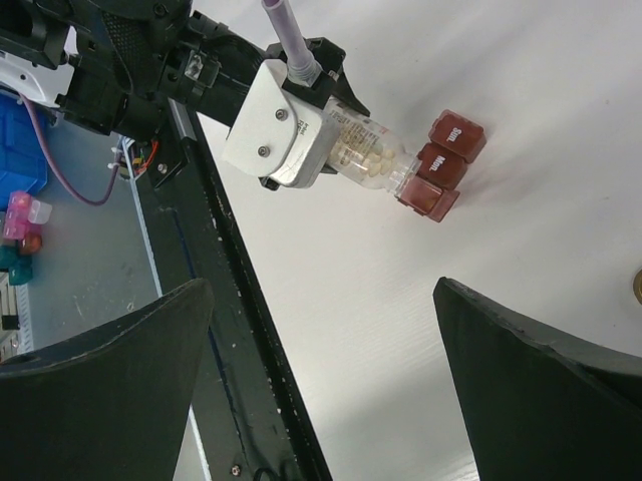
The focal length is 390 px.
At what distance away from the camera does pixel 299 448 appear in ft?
1.264

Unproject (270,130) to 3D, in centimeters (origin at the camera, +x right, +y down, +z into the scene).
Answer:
(-2.7, -5.4, 19.0)

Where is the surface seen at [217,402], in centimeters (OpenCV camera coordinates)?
(-12.2, 18.0, 44.1)

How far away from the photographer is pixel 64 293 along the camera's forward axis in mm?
654

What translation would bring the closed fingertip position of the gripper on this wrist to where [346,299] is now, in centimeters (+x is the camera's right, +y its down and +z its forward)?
(2.2, 3.8, 23.4)

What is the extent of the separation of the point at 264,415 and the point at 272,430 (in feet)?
0.057

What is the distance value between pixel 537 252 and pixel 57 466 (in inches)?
12.51

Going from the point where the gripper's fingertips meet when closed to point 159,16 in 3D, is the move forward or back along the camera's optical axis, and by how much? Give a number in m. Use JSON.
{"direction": "forward", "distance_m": 0.020}

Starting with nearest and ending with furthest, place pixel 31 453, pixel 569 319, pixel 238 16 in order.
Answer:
pixel 31 453
pixel 569 319
pixel 238 16

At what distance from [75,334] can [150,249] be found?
21.4 cm

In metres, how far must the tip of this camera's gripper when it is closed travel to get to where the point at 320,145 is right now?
0.080

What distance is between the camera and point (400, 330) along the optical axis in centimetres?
35.1

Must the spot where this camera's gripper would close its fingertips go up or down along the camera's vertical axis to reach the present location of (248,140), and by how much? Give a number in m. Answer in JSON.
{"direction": "up", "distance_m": 0.068}

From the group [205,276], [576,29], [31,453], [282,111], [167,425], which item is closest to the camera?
[31,453]

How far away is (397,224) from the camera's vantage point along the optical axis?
36.7cm

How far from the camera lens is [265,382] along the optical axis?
16.34 inches

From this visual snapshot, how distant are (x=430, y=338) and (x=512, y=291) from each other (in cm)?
7.7

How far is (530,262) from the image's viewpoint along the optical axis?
30.5 cm

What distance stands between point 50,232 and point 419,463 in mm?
731

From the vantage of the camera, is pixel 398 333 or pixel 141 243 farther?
pixel 141 243

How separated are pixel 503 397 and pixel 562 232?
0.814 ft

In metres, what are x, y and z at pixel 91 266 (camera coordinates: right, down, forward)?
(-0.374, 0.037, 0.623)

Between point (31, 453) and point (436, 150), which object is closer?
point (31, 453)

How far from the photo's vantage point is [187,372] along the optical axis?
0.405 ft

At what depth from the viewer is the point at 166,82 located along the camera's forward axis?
23.7 cm

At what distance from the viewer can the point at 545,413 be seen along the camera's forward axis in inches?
3.00
